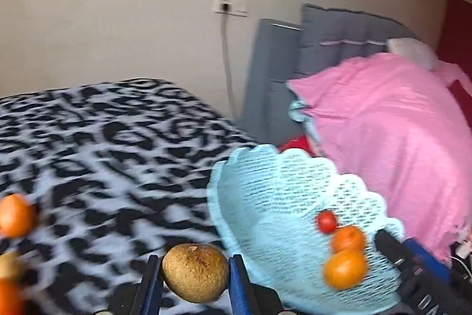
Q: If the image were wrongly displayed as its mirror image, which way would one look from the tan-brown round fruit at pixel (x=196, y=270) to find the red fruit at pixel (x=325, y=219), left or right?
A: left
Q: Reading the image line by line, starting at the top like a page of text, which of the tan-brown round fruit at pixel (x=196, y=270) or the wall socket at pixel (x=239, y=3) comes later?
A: the tan-brown round fruit
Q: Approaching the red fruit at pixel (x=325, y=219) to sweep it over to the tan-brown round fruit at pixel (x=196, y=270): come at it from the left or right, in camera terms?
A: right
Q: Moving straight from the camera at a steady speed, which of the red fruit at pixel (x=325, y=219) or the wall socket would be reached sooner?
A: the red fruit
